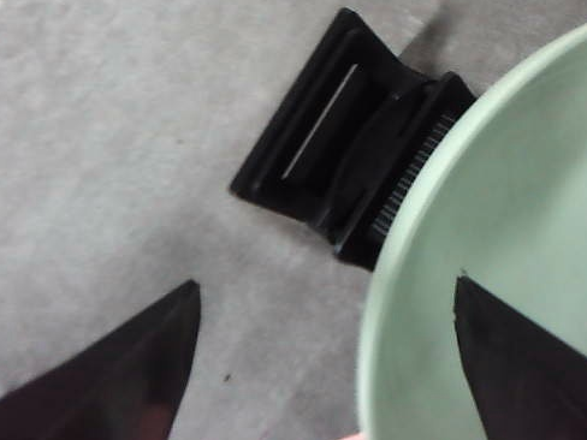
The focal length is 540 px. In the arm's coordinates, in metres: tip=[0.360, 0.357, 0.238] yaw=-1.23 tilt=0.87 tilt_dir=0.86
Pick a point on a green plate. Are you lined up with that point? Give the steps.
Green plate: at (556, 242)
Spot straight below the gripper: (362, 304)
Error right in the image ≈ 0.039 m
Error up in the image ≈ 0.029 m
Image right, in the arm's axes = (cos(yaw), sin(yaw)) = (cos(-1.23), sin(-1.23)) = (0.334, -0.942)
Image up, in the arm's axes = (-sin(yaw), cos(yaw)) = (0.942, 0.334)
Move = error right × image right + error up × image up = 0.039 × (0.334, -0.942) + 0.029 × (0.942, 0.334) = (0.040, -0.027) m
Target = tip + move = (0.360, 0.357) + (0.040, -0.027) = (0.400, 0.330) m
Distance to move = √(0.040² + (-0.027)²) = 0.048 m
Lined up (within 0.02 m)? 0.048 ≥ 0.02, so no
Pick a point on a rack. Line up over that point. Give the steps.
Rack: at (344, 138)
Spot straight below the gripper: (362, 304)
Error right in the image ≈ -0.076 m
Error up in the image ≈ 0.113 m
Image right, in the arm's axes = (cos(yaw), sin(yaw)) = (cos(-1.23), sin(-1.23)) = (0.334, -0.942)
Image up, in the arm's axes = (-sin(yaw), cos(yaw)) = (0.942, 0.334)
Move = error right × image right + error up × image up = -0.076 × (0.334, -0.942) + 0.113 × (0.942, 0.334) = (0.081, 0.109) m
Target = tip + move = (0.360, 0.357) + (0.081, 0.109) = (0.441, 0.466) m
Distance to move = √(0.081² + 0.109²) = 0.136 m
Lined up before moving (within 0.02 m)? 0.136 ≥ 0.02, so no
